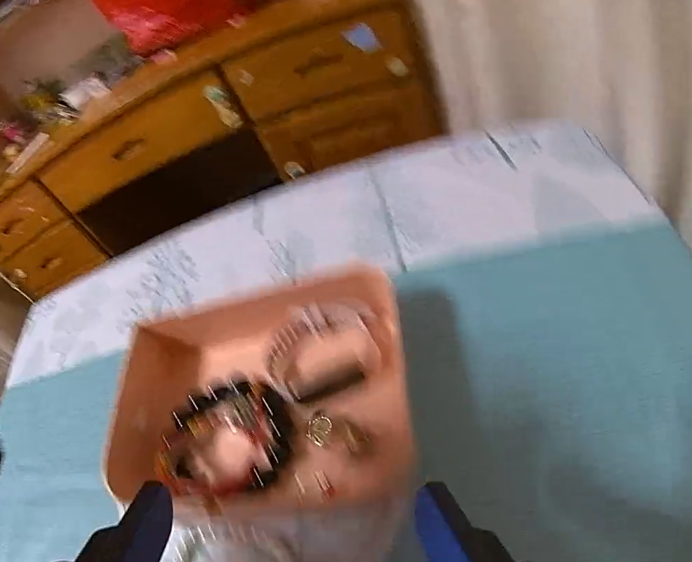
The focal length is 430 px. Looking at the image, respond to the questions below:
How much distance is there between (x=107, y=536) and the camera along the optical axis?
2.81 inches

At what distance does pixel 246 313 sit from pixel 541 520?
0.209 meters

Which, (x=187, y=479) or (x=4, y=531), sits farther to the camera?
(x=4, y=531)

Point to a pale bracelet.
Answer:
[320,327]

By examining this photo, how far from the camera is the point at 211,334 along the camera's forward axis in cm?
28.2

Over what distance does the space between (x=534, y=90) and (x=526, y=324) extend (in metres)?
0.320

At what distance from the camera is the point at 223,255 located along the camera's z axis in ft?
1.194

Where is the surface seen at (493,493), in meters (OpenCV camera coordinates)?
(0.076, 0.100, 0.182)

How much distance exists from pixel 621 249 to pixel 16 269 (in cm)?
130.0

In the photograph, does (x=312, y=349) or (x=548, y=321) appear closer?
(x=548, y=321)

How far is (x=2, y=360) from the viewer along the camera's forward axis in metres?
1.067

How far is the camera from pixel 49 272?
0.980 metres

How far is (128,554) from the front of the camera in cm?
6.8

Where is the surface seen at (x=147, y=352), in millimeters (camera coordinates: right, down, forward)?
(-136, 46, 268)

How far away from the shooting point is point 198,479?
8.94 inches

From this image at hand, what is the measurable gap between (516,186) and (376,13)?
51.9 centimetres

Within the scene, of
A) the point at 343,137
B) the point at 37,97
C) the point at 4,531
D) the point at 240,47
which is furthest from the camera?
the point at 37,97

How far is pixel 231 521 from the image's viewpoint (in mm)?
202
